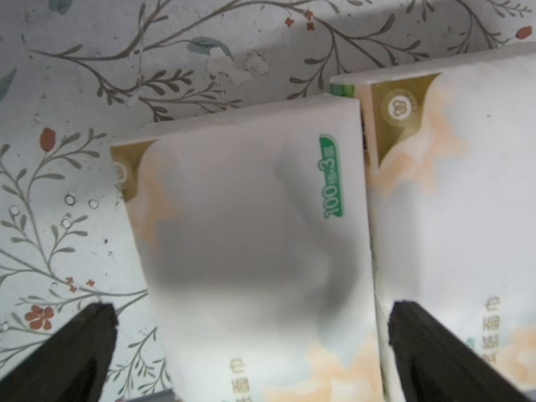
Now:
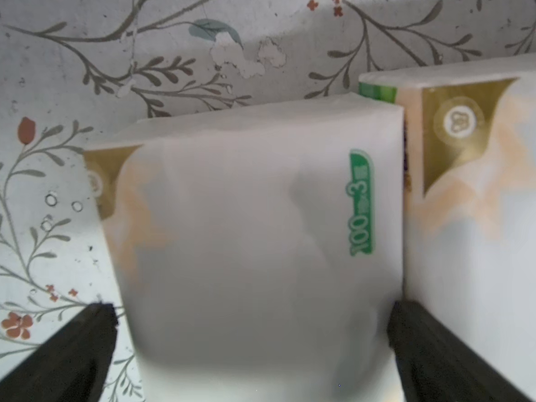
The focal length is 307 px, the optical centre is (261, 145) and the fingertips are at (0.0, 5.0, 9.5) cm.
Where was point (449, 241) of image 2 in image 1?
[399, 200]
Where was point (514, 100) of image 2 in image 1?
[438, 89]
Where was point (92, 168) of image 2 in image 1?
[117, 159]
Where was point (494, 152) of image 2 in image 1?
[426, 129]
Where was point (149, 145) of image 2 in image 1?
[162, 139]
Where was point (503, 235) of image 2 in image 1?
[439, 192]
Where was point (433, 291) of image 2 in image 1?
[394, 243]
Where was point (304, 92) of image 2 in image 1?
[286, 94]
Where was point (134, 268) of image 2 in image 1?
[155, 240]
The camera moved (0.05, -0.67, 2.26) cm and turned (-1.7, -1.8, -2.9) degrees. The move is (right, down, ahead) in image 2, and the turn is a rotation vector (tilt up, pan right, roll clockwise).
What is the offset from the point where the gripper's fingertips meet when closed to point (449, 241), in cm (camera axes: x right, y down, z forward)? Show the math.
In image 1: (399, 200)
Lens distortion: small
Corrected for the turn = (399, 200) rotated by (1.7, 1.8, 2.9) degrees = (407, 199)
Shift in x = 407 - 449 = -42 px
Pixels from centre = 407 - 261 = 146 px
Depth = (focal length × move right - pixels from centre × move ahead) / shift = (307 × 0.05 - 146 × 2.26) / (-42) = (15.35 - 329.96) / (-42) = -314.61 / (-42) = 7.5 cm
Right of the camera = (x - centre x) × depth / focal length = (449 - 261) × 7.5 / 307 = 4.6 cm
Down from the camera = (y - centre y) × depth / focal length = (241 - 145) × 7.5 / 307 = 2.3 cm
Offset = (right, down, depth) - fingertips = (4.6, 2.3, 7.5) - (0.0, 5.0, 9.5) = (4.6, -2.7, -2.0) cm
Between the fingers? no
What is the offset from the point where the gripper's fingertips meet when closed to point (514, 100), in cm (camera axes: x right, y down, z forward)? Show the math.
In image 1: (438, 89)
Lens distortion: small
Corrected for the turn = (438, 89) rotated by (1.7, 1.8, 2.9) degrees = (455, 88)
Shift in x = 455 - 514 = -59 px
Pixels from centre = 455 - 261 = 194 px
Depth = (focal length × move right - pixels from centre × move ahead) / shift = (307 × 0.05 - 194 × 2.26) / (-59) = (15.35 - 438.44) / (-59) = -423.09 / (-59) = 7.2 cm
Right of the camera = (x - centre x) × depth / focal length = (514 - 261) × 7.2 / 307 = 5.9 cm
Down from the camera = (y - centre y) × depth / focal length = (100 - 145) × 7.2 / 307 = -1.1 cm
Offset = (right, down, depth) - fingertips = (5.9, -1.1, 7.2) - (0.0, 5.0, 9.5) = (5.9, -6.1, -2.3) cm
Between the fingers? no
